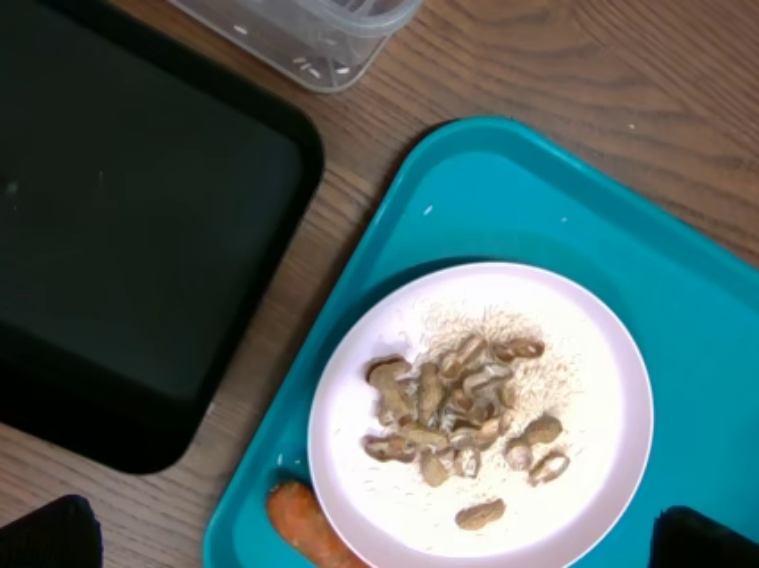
- Is 10 cm of forward travel too little to carry the fingertips to the point where they line up with the black tray at column 56, row 195?
= Yes
- Quick one: in the image, is the black tray at column 56, row 195 right of the carrot or left of it?
= left
- Horizontal direction for moving the white plate at column 388, row 527 to the black tray at column 56, row 195? (left/right)
= left
- To reach the black tray at column 56, row 195, which vertical direction in the picture must the carrot travel?
= up
- Would the fingertips stop short of being level with the carrot if the gripper moved 7.3 cm the way it points?
= Yes
